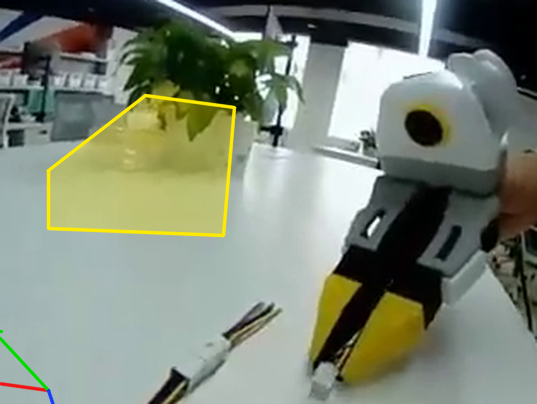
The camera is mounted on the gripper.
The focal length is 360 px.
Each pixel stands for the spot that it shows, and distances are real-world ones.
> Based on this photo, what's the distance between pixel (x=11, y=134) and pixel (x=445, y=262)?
10.9 ft
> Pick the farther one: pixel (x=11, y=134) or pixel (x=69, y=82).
pixel (x=69, y=82)
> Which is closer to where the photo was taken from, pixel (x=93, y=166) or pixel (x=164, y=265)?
pixel (x=164, y=265)
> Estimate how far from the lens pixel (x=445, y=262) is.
0.5 ft
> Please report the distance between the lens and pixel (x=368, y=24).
15.8 ft
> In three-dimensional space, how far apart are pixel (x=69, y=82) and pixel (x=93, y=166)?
18.0 ft
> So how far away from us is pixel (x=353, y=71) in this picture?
17.3 ft
